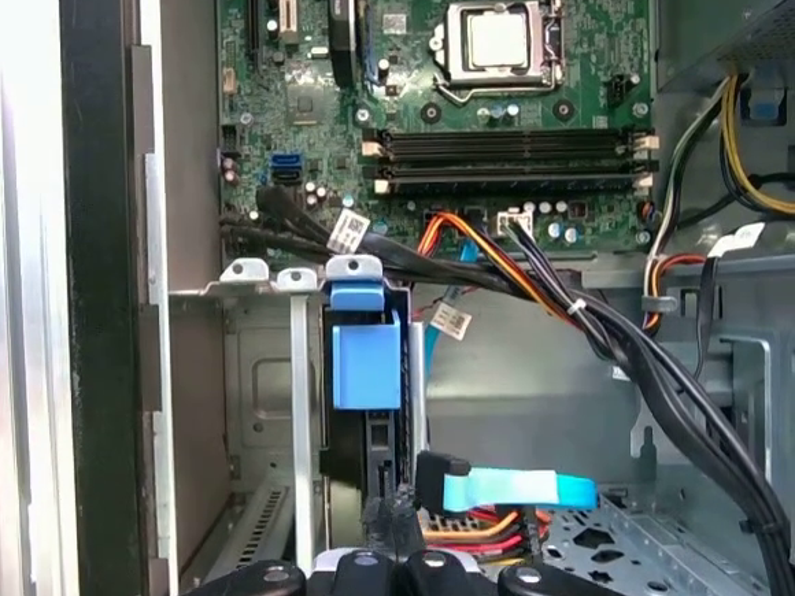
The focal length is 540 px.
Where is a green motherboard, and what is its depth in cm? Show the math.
Position in the image: (281, 97)
Endpoints: (221, 114), (650, 114)
Size in the image = 650 - 221 = 429 px
Physical size: about 24.1 cm
Distance from the camera = focal length * physical size / size in the image = 540 * 24.1 / 429 = 30.3 cm
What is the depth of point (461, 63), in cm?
30.0
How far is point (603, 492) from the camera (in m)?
0.323
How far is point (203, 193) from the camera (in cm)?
26.9
